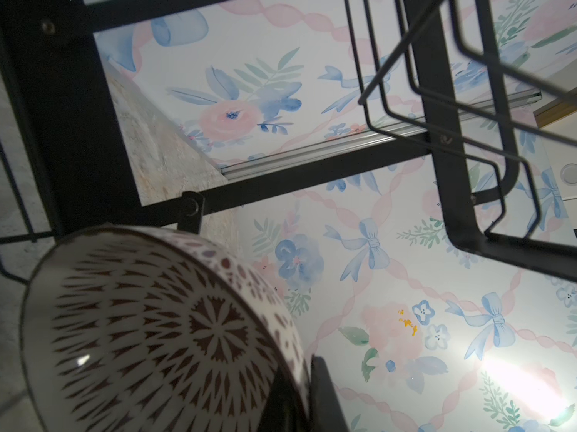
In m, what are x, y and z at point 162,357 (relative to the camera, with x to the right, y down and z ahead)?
(-0.059, 0.062, 0.123)

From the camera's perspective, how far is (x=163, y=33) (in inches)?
11.12

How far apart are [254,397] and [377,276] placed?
2.120 ft

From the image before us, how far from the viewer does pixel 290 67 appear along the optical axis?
1.280 feet

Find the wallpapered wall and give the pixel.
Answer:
(378,285)

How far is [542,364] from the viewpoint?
0.65 metres

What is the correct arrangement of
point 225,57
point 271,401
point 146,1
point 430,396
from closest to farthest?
point 271,401 → point 146,1 → point 225,57 → point 430,396

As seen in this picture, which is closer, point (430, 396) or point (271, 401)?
point (271, 401)

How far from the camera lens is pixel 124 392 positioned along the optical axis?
11.6 centimetres

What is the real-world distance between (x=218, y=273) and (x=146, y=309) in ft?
0.23

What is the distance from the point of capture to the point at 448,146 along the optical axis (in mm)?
126

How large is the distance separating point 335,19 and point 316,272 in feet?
1.75

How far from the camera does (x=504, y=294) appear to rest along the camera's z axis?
670 millimetres

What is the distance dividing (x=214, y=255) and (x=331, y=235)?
651 millimetres

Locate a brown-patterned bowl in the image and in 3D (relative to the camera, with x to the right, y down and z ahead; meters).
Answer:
(163, 337), at (-0.059, 0.054, 0.124)

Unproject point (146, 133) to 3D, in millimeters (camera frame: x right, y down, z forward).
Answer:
(-161, -88, 306)

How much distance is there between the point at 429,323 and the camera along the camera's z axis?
26.53 inches

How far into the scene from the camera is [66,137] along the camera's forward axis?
0.13 metres

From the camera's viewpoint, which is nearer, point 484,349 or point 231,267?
point 231,267
